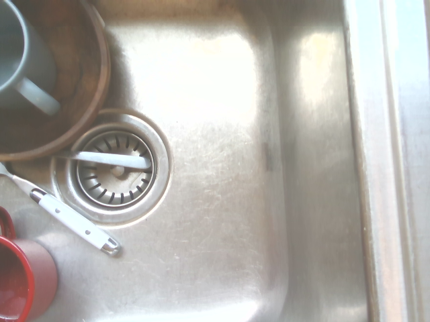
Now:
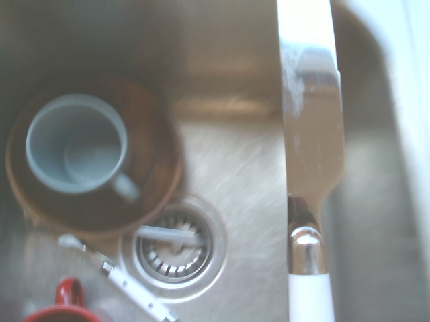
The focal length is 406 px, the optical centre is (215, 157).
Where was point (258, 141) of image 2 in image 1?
[205, 41]
